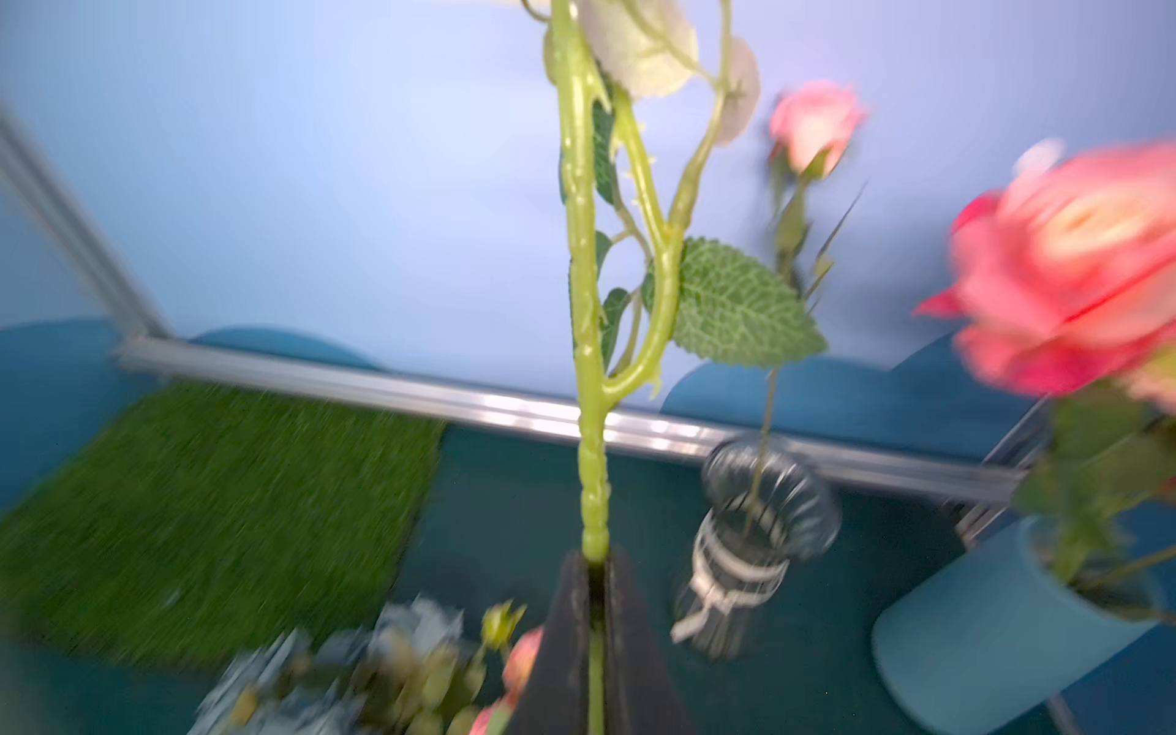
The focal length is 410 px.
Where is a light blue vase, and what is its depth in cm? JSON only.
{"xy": [990, 636], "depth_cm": 30.9}
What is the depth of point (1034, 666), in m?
0.29
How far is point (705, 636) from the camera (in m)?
0.40
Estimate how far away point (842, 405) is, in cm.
49.5
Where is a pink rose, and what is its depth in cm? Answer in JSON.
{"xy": [818, 116], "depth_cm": 28.3}
